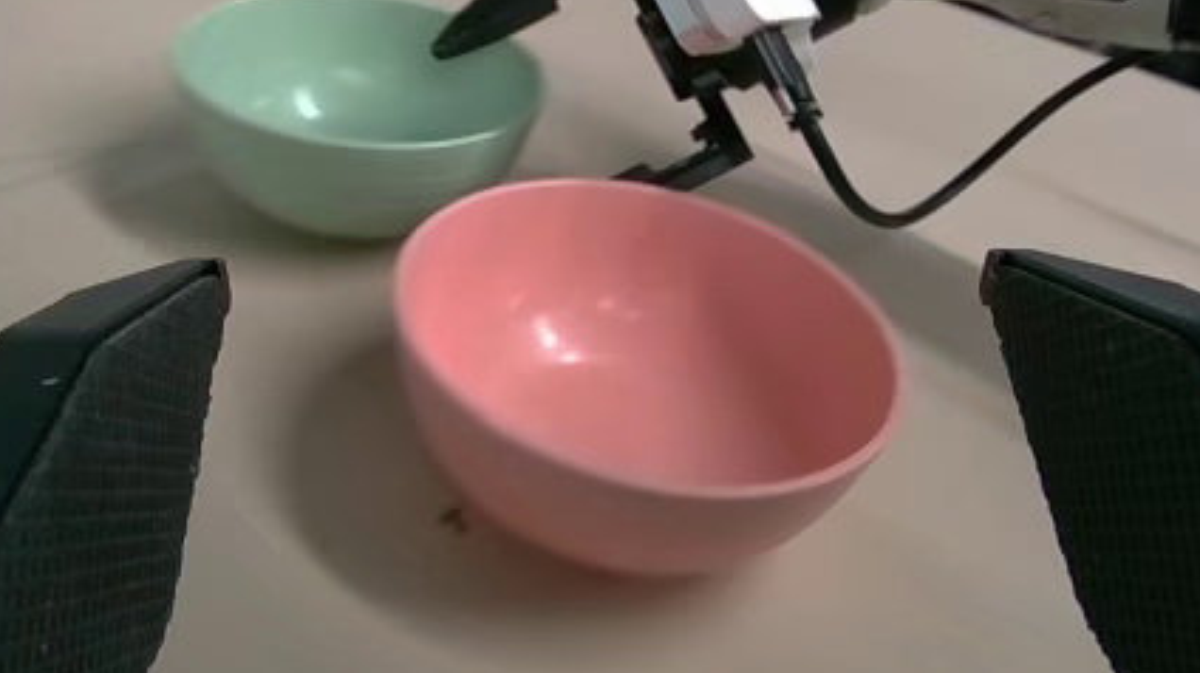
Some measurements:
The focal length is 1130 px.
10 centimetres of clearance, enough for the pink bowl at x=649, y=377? no
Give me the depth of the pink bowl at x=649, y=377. 35 centimetres
